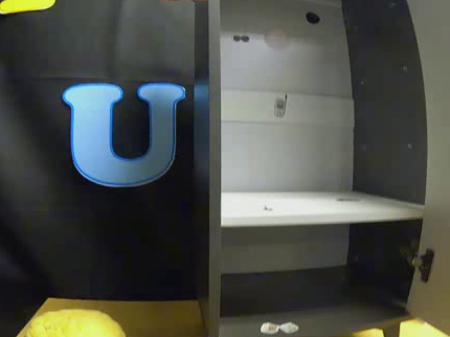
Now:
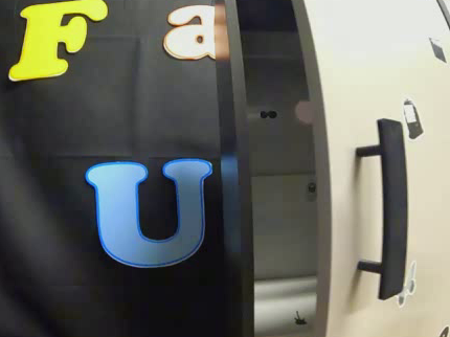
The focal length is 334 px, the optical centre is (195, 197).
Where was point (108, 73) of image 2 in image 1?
[92, 7]
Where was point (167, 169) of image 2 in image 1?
[142, 91]
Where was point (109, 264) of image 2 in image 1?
[79, 182]
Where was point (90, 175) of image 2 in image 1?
[67, 95]
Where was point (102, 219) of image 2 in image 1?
[75, 137]
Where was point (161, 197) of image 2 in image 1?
[134, 116]
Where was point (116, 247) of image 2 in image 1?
[88, 165]
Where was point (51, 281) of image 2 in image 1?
[21, 202]
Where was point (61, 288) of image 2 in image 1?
[30, 209]
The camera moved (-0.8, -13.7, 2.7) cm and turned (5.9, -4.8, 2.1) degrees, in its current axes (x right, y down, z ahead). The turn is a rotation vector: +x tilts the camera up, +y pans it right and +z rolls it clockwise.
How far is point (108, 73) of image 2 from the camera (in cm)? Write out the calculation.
Match in image 1: (92, 7)
Lens distortion: too large to triangulate
Depth ~ 81.7 cm
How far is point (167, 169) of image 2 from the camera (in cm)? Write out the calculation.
Match in image 1: (142, 91)
Lens distortion: too large to triangulate
Depth ~ 82.4 cm
